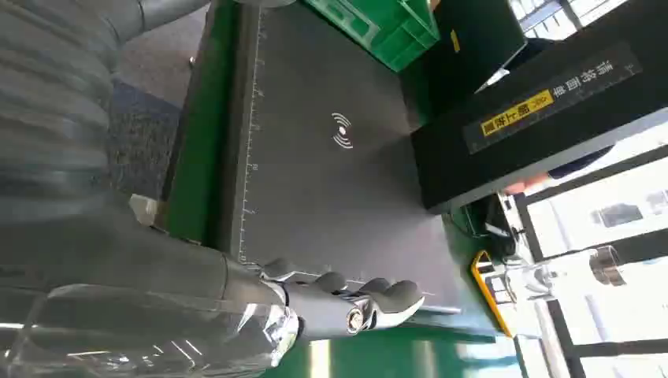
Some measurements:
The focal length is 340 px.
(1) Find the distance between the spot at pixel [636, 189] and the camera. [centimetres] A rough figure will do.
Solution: 320 centimetres
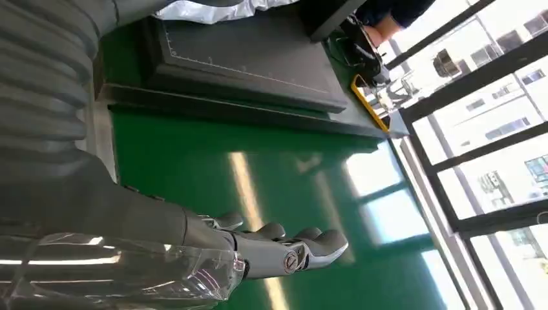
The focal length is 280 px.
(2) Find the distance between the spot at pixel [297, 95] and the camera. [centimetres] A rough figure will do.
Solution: 44 centimetres
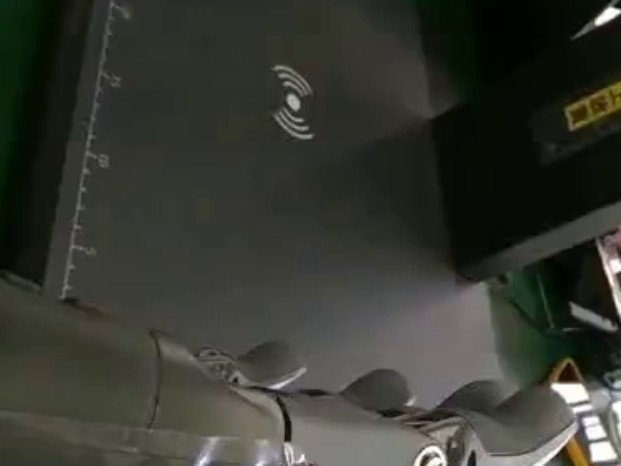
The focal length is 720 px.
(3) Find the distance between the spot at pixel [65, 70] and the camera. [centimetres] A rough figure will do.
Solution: 38 centimetres
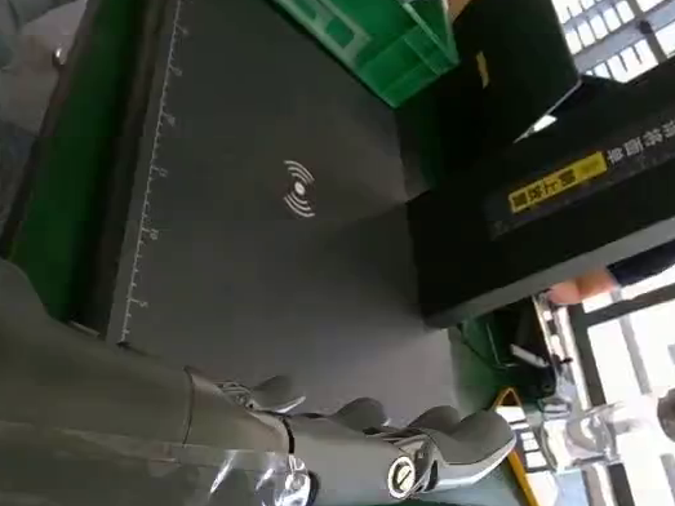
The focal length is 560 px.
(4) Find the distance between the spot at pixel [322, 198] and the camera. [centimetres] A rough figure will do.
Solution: 53 centimetres
